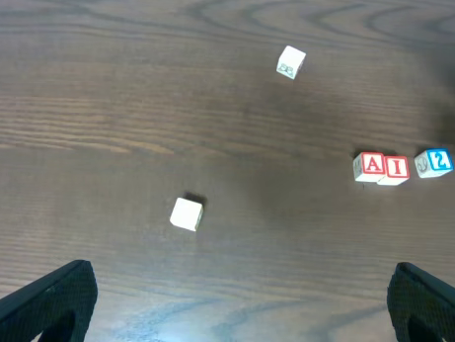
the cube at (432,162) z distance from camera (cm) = 41.2
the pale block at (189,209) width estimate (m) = 0.032
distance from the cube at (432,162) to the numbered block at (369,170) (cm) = 8.6
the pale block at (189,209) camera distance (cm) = 38.3
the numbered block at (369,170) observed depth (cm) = 40.6
